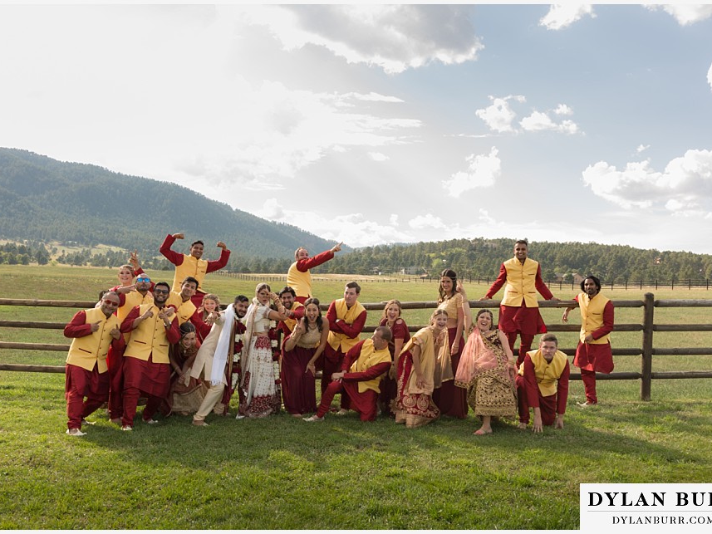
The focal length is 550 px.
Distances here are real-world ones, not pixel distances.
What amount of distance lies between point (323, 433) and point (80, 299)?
3697 centimetres

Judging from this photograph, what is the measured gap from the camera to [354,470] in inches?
217

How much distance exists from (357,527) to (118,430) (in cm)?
369

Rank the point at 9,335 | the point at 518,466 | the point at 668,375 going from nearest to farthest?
the point at 518,466 → the point at 668,375 → the point at 9,335

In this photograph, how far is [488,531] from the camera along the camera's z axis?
14.4 feet

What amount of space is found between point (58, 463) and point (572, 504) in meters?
4.96

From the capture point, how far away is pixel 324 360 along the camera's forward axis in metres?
8.09

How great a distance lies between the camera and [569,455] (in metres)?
6.02

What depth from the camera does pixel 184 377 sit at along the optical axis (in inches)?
288

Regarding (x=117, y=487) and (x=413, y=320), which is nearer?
(x=117, y=487)

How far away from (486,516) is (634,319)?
2894 cm

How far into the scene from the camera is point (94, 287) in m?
47.6

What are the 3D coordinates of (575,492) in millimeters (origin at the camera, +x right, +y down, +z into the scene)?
(2038, 2095, 5142)

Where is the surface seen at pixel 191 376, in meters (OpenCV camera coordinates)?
(-2.18, 1.46, 7.25)

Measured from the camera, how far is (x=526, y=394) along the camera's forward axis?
7086 millimetres

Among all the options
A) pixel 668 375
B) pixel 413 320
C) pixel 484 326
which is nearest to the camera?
pixel 484 326

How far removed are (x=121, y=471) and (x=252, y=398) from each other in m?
2.29

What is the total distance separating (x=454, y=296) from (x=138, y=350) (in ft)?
13.8

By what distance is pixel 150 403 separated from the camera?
7.17m

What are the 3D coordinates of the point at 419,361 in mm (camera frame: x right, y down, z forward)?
(839, 1247, 7233)

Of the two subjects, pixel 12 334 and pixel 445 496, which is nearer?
pixel 445 496

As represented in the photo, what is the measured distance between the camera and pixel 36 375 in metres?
10.4
